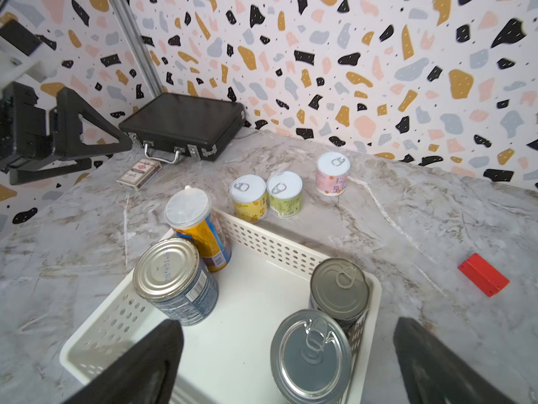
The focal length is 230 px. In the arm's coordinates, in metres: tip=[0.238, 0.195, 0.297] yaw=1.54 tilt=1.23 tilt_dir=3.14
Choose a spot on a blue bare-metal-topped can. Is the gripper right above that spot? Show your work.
Blue bare-metal-topped can: at (310, 357)
Where the gripper would land: (302, 389)
Gap right in the picture ≈ 0.010 m
Gap up in the picture ≈ 0.024 m
Picture right, in the arm's axes = (cos(yaw), sin(yaw)) = (cos(1.54), sin(1.54)) = (0.031, 1.000)
Picture up, in the arm's axes = (-sin(yaw), cos(yaw)) = (-1.000, 0.031)
Move = gap right · picture right + gap up · picture up = 0.010 · (0.031, 1.000) + 0.024 · (-1.000, 0.031) = (-0.024, 0.011) m
New position = tip + move = (0.238, 0.195) + (-0.024, 0.011) = (0.214, 0.206) m
Length of the move = √((-0.024)² + 0.011²) = 0.026 m
Lined up (within 0.02 m)? 0.026 ≥ 0.02, so no
